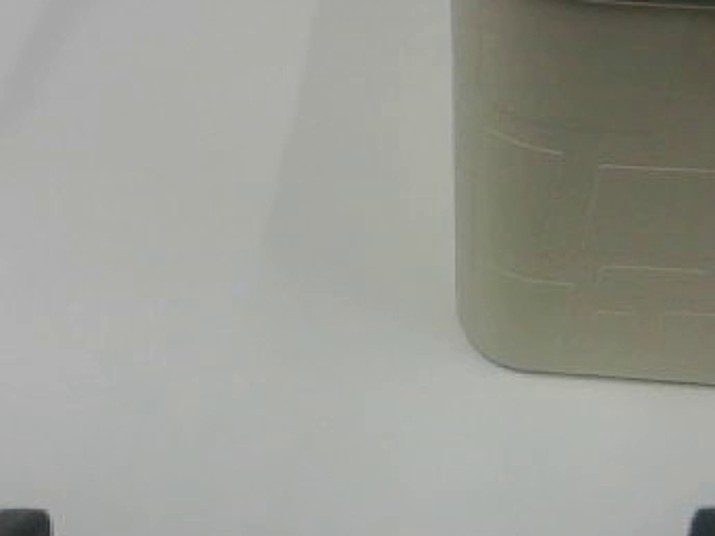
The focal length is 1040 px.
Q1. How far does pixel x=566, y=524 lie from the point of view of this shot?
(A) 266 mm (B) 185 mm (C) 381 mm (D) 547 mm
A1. (C)

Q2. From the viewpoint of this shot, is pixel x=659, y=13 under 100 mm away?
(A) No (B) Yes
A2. (A)

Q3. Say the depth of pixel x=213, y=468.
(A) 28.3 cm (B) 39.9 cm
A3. (B)

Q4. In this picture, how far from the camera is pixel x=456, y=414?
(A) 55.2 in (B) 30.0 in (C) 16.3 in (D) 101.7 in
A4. (C)

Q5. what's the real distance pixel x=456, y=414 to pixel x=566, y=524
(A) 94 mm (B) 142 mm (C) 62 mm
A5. (C)

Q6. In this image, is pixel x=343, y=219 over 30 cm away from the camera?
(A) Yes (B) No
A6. (A)

